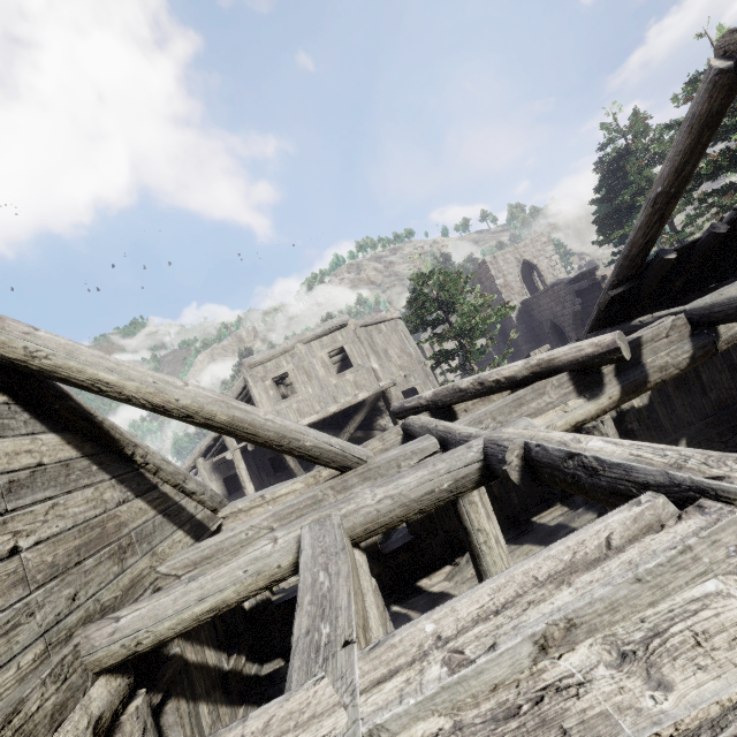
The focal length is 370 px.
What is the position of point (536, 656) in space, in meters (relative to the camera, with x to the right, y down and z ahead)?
(0.60, 1.03, 1.31)

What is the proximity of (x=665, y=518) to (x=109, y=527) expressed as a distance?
207 inches

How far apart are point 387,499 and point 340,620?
1.71m

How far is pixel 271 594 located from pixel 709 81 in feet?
35.6

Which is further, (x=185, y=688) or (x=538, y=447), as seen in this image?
(x=185, y=688)

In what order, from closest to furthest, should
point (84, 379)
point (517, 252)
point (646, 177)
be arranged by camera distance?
point (84, 379) → point (646, 177) → point (517, 252)

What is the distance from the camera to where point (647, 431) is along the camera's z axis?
8461mm

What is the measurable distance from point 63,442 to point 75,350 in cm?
125

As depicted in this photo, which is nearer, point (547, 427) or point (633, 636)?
point (633, 636)

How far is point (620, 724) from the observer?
1.04 m

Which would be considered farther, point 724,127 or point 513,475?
point 724,127

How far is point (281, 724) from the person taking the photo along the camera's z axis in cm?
145

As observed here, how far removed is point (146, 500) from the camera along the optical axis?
5.23 metres

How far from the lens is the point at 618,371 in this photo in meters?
5.77

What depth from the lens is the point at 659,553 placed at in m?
1.38

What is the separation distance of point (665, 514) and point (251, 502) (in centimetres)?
709

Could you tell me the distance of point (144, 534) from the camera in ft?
15.9

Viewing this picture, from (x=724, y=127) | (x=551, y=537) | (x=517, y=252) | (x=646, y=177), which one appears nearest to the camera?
(x=551, y=537)

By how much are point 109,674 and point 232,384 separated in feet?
260

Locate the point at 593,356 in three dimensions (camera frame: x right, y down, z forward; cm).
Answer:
(328, -18, 537)

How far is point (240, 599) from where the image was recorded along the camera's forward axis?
3.41m

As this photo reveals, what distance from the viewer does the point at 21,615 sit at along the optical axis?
9.81 feet

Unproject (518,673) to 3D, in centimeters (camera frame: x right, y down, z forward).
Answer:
(53, 108, 130)
